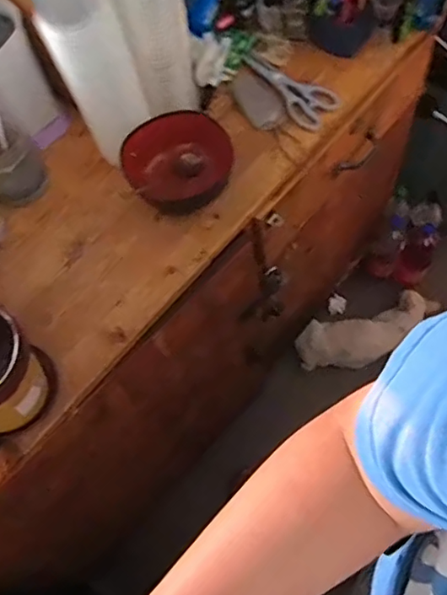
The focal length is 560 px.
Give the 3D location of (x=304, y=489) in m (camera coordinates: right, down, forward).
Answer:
(0.049, 0.115, 0.325)

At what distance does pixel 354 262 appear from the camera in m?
1.57

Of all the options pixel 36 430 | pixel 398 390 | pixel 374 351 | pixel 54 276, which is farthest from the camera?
pixel 374 351

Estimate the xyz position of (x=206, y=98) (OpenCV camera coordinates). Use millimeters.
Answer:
(-27, -322, 916)

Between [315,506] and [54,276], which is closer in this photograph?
[315,506]

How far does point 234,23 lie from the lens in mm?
956

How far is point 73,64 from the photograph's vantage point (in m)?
0.71

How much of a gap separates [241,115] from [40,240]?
36.1 cm

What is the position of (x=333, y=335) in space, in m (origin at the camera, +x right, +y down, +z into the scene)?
(0.305, 0.107, 1.519)

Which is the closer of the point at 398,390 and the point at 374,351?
the point at 398,390

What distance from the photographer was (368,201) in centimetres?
129.5

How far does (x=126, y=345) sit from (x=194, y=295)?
142mm

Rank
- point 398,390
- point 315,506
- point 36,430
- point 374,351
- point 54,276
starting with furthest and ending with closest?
1. point 374,351
2. point 54,276
3. point 36,430
4. point 315,506
5. point 398,390

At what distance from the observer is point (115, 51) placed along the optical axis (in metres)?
0.74

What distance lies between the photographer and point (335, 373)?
1496 millimetres

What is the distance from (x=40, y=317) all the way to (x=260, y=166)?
0.39 m

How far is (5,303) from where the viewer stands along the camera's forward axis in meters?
0.79

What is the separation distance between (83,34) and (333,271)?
1041 mm

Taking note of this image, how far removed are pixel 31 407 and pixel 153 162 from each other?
384mm

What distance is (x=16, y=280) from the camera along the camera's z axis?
31.87 inches

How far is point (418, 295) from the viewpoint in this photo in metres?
1.53

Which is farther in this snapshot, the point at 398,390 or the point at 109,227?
the point at 109,227

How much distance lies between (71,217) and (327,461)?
633 millimetres
